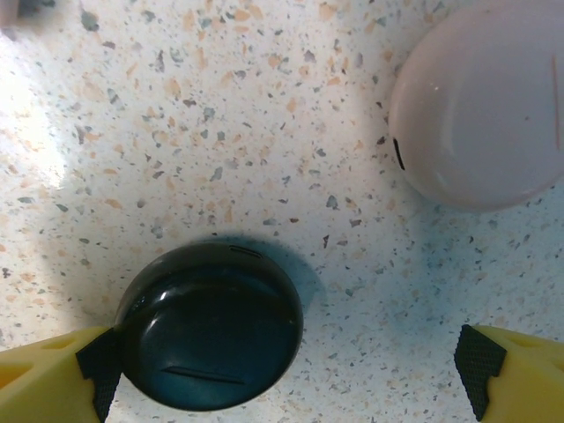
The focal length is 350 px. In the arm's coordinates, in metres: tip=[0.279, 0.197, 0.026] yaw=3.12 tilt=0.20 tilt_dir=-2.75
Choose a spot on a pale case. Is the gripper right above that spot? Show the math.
Pale case: pixel (480, 106)
Going straight down, the gripper lands at: (288, 343)
Offset right in the picture ≈ 0.042 m
Offset up in the picture ≈ 0.061 m
Picture right, in the arm's axes = (cos(yaw), sin(yaw)) = (cos(3.12), sin(3.12)) = (-1.000, 0.022)
Picture up, in the arm's axes = (-sin(yaw), cos(yaw)) = (-0.022, -1.000)
Move = offset right · picture right + offset up · picture up = 0.042 · (-1.000, 0.022) + 0.061 · (-0.022, -1.000) = (-0.043, -0.060) m
New position = tip + move = (0.279, 0.197) + (-0.043, -0.060) = (0.236, 0.137) m
Distance to move = √((-0.043)² + (-0.060)²) = 0.074 m
Lined up (within 0.02 m)? 0.074 ≥ 0.02, so no
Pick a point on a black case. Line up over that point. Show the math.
Black case: pixel (210, 326)
Going straight down, the gripper lands at: (288, 343)
Offset right in the picture ≈ -0.020 m
Offset up in the picture ≈ 0.011 m
Picture right, in the arm's axes = (cos(yaw), sin(yaw)) = (cos(3.12), sin(3.12)) = (-1.000, 0.022)
Picture up, in the arm's axes = (-sin(yaw), cos(yaw)) = (-0.022, -1.000)
Move = offset right · picture right + offset up · picture up = -0.020 · (-1.000, 0.022) + 0.011 · (-0.022, -1.000) = (0.020, -0.011) m
New position = tip + move = (0.279, 0.197) + (0.020, -0.011) = (0.299, 0.186) m
Distance to move = √(0.020² + (-0.011)²) = 0.023 m
Already lined up (within 0.02 m)? 0.023 ≥ 0.02, so no
